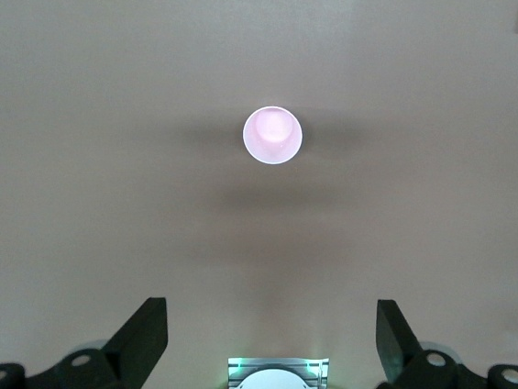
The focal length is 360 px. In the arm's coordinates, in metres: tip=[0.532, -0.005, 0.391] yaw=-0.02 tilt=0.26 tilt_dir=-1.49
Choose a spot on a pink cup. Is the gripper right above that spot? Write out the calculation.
Pink cup: at (273, 134)
Going straight down, the gripper lands at: (281, 125)
Offset right in the picture: about -0.013 m
Offset up in the picture: about -0.013 m
Picture right, in the arm's axes = (cos(yaw), sin(yaw)) = (cos(-0.02), sin(-0.02)) = (1.000, -0.020)
Picture up, in the arm's axes = (-sin(yaw), cos(yaw)) = (0.020, 1.000)
Move = offset right * picture right + offset up * picture up = -0.013 * (1.000, -0.020) + (-0.013) * (0.020, 1.000) = (-0.013, -0.013) m
Target = tip + move = (0.532, -0.005) + (-0.013, -0.013) = (0.519, -0.018) m
Length of the move = sqrt((-0.013)^2 + (-0.013)^2) = 0.018 m
Lined up (within 0.02 m)? 0.018 < 0.02, so yes
